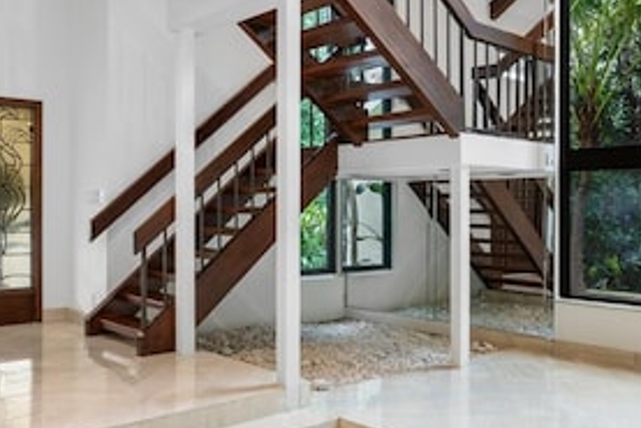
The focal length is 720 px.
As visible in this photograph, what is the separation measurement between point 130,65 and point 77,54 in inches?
25.8

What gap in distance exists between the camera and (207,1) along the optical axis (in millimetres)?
4916

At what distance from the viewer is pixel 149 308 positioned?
5775mm

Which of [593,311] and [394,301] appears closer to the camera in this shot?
[593,311]

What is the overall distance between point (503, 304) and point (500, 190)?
2.00 metres

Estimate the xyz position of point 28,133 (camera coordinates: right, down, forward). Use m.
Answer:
(-2.58, -0.73, 6.50)

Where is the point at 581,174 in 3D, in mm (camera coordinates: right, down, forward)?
(2251, -341, 6032)

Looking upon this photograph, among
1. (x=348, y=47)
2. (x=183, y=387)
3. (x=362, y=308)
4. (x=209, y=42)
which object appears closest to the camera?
(x=183, y=387)

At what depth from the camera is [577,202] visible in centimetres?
606

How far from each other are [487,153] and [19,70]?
4.09 m

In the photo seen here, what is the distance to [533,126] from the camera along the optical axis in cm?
615

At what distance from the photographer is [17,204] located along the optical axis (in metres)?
6.44

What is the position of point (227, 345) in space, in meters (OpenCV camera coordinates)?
(-0.75, 1.08, 6.01)

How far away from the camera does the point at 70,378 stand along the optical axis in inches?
180

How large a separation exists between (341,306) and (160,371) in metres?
3.43

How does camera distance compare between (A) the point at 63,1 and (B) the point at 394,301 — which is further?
(B) the point at 394,301

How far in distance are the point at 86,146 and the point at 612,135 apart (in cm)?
456

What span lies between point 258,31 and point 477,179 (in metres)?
2.53

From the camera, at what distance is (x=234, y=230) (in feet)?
19.1

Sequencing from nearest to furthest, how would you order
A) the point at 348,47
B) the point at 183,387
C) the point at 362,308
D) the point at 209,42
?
the point at 183,387 → the point at 348,47 → the point at 209,42 → the point at 362,308

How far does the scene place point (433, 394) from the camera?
189 inches

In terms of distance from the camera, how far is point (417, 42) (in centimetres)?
500
